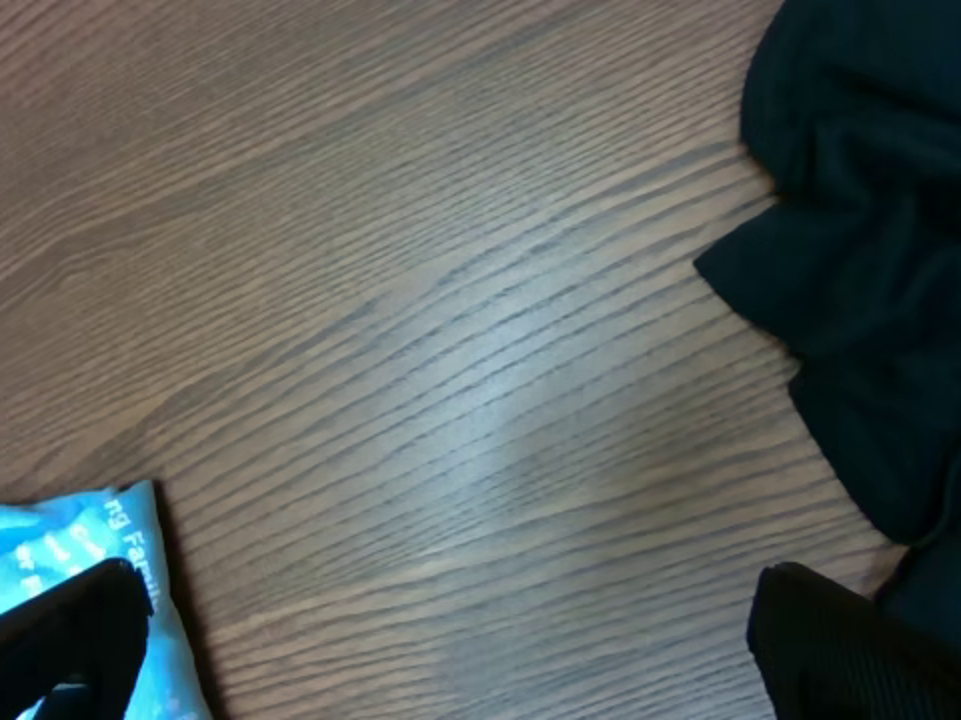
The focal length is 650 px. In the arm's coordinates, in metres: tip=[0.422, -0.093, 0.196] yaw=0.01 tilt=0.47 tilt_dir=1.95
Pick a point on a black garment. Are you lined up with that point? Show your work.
Black garment: pixel (909, 269)
Going straight down, the gripper lands at: (532, 436)
Offset right in the picture: about 0.144 m
Offset up in the picture: about 0.071 m
Picture right, in the arm's axes = (cos(yaw), sin(yaw)) = (cos(0.01), sin(0.01)) = (1.000, 0.010)
Picture up, in the arm's axes = (-sin(yaw), cos(yaw)) = (-0.010, 1.000)
Move = offset right * picture right + offset up * picture up = 0.144 * (1.000, 0.010) + 0.071 * (-0.010, 1.000) = (0.143, 0.072) m
Target = tip + move = (0.422, -0.093) + (0.143, 0.072) = (0.565, -0.021) m
Length of the move = sqrt(0.143^2 + 0.072^2) = 0.160 m
Lined up (within 0.02 m)? 0.160 >= 0.02, so no
